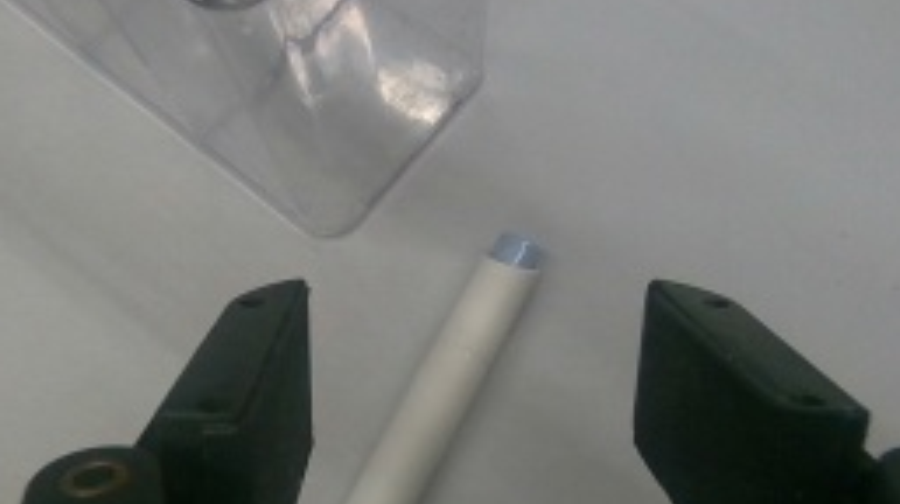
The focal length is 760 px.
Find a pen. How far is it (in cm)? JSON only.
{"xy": [425, 439], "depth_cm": 15.4}
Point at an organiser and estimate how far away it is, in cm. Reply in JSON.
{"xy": [250, 12], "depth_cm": 9.3}
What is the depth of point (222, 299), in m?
0.173
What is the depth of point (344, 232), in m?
0.176
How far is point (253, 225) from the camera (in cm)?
17.8
